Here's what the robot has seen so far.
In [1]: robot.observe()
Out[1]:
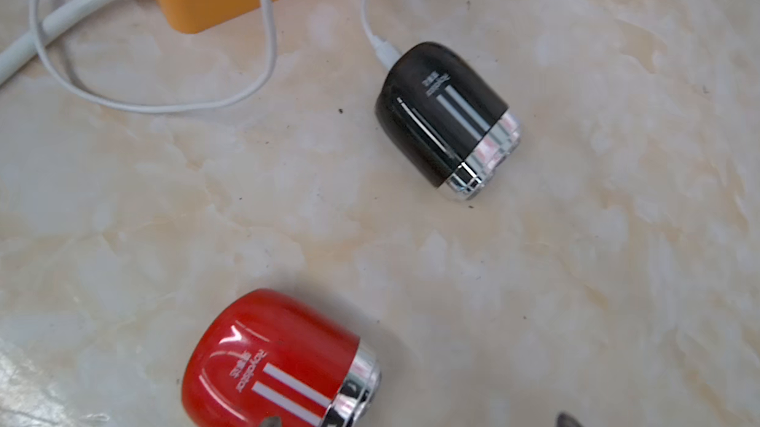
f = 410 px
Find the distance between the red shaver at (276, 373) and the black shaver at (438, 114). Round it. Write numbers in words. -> Five inches.
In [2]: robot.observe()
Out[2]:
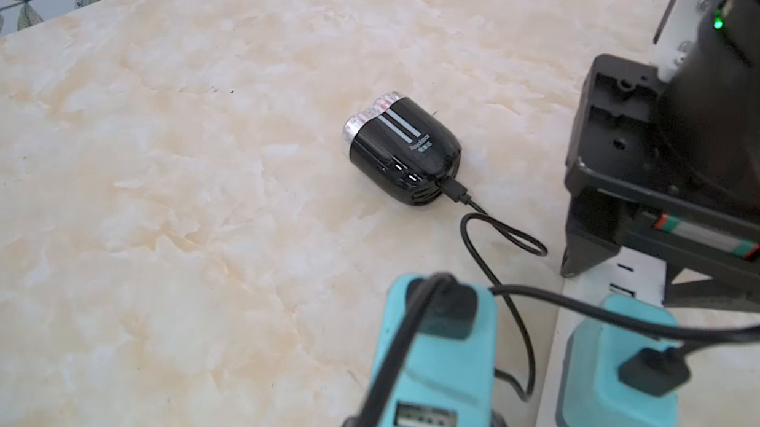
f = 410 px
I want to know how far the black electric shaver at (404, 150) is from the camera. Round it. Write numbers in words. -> Nine inches.
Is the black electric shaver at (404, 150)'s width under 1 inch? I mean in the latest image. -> No.
